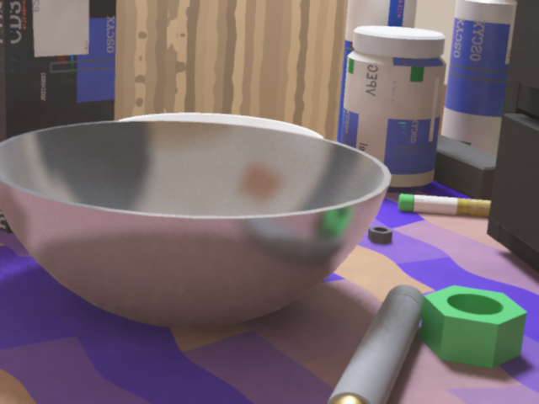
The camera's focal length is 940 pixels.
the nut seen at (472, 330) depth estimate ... 39.5 centimetres
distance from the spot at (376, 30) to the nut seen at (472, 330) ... 31.2 centimetres
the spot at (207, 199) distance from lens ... 51.8 centimetres
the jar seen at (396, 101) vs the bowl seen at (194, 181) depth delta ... 12.0 centimetres
